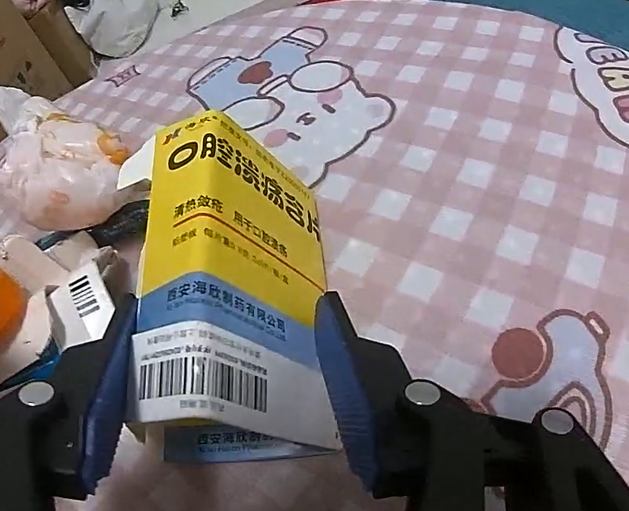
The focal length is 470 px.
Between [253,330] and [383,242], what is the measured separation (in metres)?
0.066

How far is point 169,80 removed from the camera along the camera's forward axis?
265mm

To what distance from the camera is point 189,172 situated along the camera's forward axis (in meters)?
0.121

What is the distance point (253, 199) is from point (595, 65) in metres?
0.163

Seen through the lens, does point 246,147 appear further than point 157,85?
No

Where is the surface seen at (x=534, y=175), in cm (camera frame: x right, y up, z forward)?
(7.8, 2.5, 15.1)

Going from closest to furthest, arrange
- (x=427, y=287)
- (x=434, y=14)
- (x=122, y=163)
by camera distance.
(x=427, y=287), (x=122, y=163), (x=434, y=14)

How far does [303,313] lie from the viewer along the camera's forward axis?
12.7 centimetres

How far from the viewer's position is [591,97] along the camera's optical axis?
0.160 m

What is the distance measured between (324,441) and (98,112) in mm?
252

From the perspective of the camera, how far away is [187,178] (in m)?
0.120

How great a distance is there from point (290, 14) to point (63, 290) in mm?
221

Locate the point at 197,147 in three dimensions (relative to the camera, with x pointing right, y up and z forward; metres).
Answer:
(-0.032, 0.030, 0.125)

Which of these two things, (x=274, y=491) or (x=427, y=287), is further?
(x=427, y=287)

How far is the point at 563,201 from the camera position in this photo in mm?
142

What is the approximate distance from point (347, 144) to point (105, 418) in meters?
0.144

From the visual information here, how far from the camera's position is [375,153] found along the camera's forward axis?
0.180 metres

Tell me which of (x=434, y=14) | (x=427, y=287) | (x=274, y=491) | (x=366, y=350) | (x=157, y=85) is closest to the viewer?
(x=366, y=350)

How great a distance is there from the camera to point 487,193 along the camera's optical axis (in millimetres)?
154

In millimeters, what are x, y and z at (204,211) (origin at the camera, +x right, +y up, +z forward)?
(-26, 10, 111)

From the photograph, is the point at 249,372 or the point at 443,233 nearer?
the point at 249,372

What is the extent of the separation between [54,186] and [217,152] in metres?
0.075

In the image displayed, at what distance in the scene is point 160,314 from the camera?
0.328 feet
